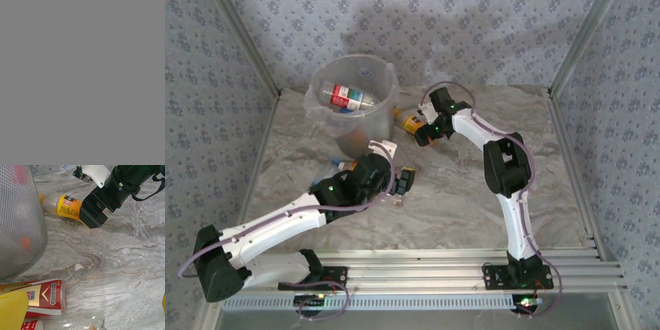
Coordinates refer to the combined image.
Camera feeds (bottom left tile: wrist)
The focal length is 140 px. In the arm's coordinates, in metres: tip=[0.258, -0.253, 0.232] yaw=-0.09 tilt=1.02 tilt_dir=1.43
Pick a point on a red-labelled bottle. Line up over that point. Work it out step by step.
Red-labelled bottle: pixel (40, 297)
Where the gripper would land: (87, 321)
Offset right in the picture ≈ -0.083 m
Offset up in the picture ≈ 0.032 m
Picture right, in the arm's axes = (cos(yaw), sin(yaw)) = (cos(-0.09), sin(-0.09)) = (0.996, -0.090)
Picture up, in the arm's axes = (-sin(yaw), cos(yaw)) = (0.090, 0.996)
Move = offset right × picture right + offset up × picture up = -0.083 × (0.996, -0.090) + 0.032 × (0.090, 0.996) = (-0.080, 0.039) m
New position = tip + move = (0.258, -0.253) + (-0.080, 0.039) = (0.178, -0.214) m
Length of the move = √((-0.080)² + 0.039²) = 0.089 m
Already lined up (within 0.02 m)? 0.089 ≥ 0.02, so no
